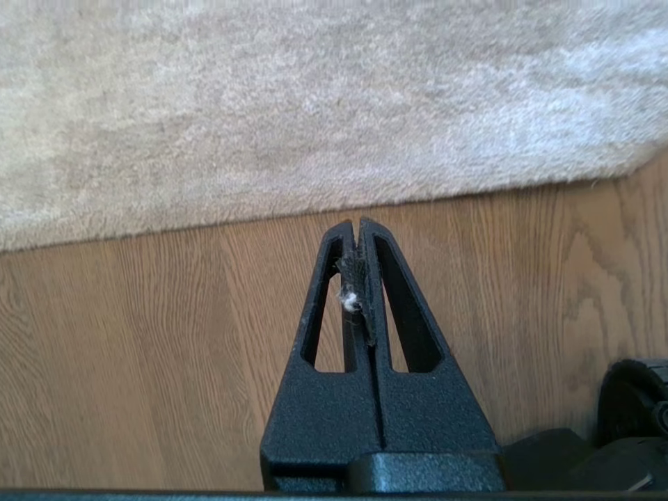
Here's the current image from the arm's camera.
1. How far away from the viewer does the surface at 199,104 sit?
Close to 46.7 centimetres.
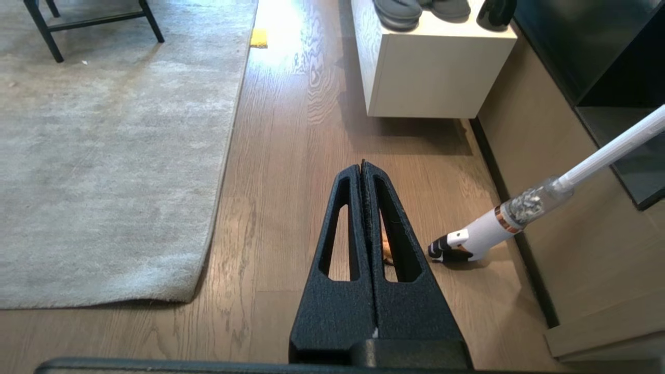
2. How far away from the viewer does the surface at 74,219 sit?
Close to 95.0 centimetres.
